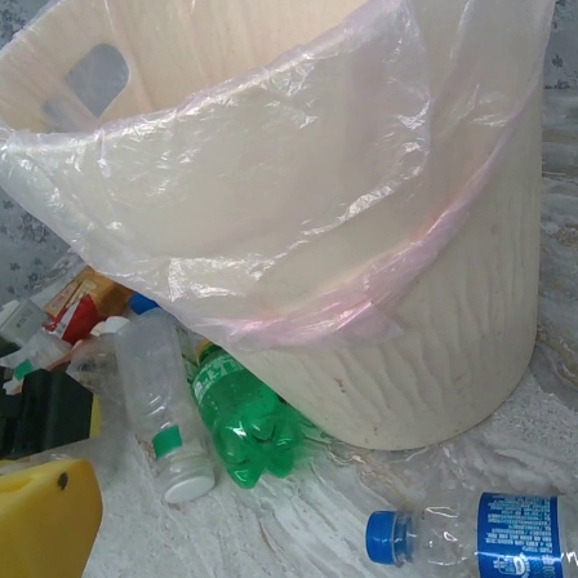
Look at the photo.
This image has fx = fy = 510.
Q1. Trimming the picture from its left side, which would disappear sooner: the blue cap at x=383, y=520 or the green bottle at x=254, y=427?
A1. the green bottle

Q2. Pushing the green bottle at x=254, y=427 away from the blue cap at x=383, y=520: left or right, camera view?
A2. left

